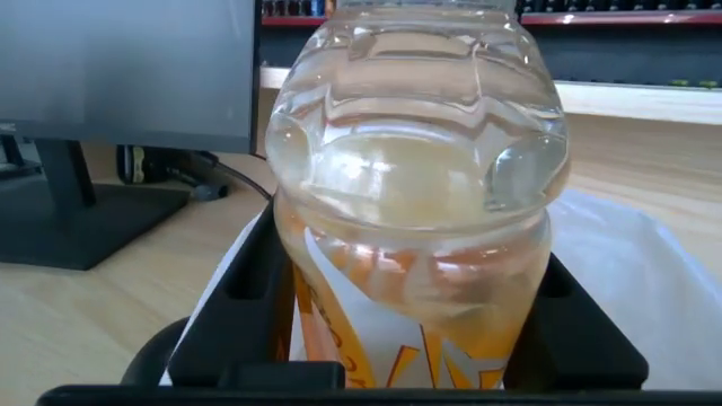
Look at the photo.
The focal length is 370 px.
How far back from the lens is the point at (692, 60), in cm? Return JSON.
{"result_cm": 141}
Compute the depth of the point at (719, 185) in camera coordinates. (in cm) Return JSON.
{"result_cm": 32}
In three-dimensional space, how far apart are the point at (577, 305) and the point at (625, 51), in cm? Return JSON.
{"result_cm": 188}
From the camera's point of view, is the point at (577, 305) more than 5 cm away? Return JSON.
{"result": true}
